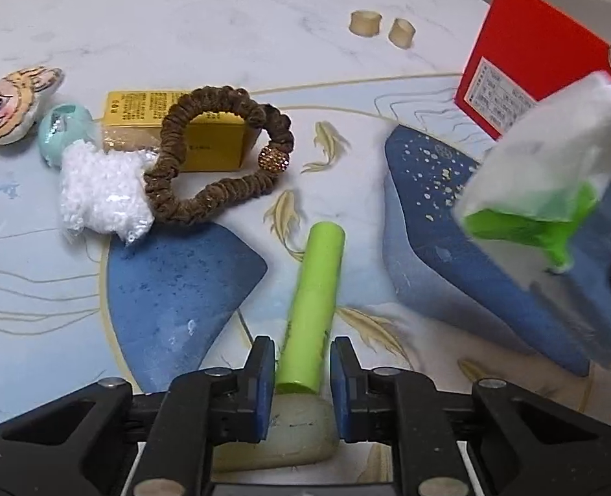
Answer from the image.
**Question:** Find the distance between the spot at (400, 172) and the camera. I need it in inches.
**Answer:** 11.0 inches

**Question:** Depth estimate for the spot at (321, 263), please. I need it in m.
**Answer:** 0.206 metres

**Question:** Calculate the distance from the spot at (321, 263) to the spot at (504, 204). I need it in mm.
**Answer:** 100 millimetres

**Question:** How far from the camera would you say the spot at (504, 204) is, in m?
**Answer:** 0.118 metres

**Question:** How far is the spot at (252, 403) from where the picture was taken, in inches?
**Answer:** 3.9 inches

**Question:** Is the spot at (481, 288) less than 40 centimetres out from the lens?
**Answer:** yes

